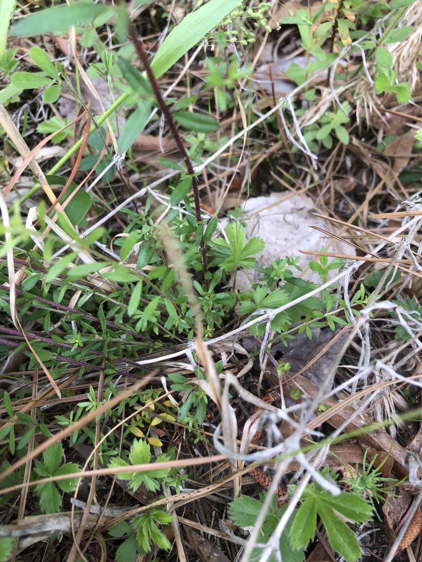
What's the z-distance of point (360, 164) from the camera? 39.6 centimeters.
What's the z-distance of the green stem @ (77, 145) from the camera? 29.9 centimeters.
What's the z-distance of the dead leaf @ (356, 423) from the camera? 28.9 centimeters.
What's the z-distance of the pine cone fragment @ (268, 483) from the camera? 27.4 centimeters.
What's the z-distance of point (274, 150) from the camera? 38.6 centimeters.
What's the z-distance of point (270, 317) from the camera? 26.4 centimeters.
